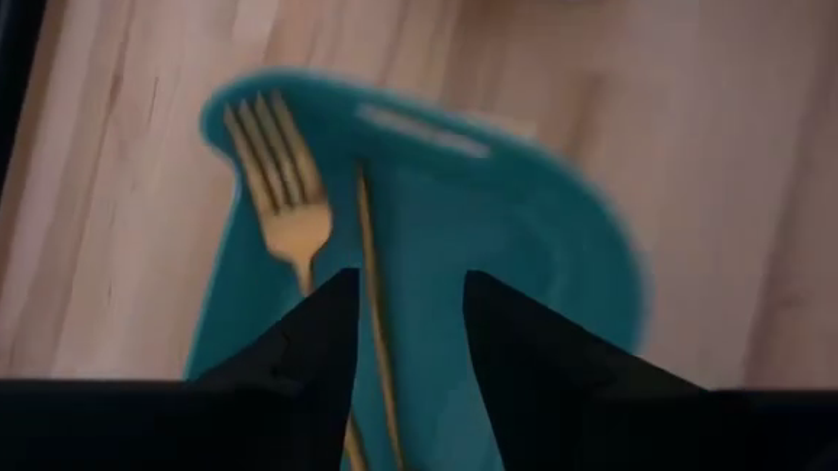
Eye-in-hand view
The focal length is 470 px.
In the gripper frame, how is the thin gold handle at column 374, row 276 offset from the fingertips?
left: 1.2 centimeters; down: 4.1 centimeters; forward: 9.0 centimeters
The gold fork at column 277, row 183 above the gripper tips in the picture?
yes
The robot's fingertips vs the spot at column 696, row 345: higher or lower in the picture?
higher
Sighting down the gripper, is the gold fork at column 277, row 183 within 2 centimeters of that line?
no
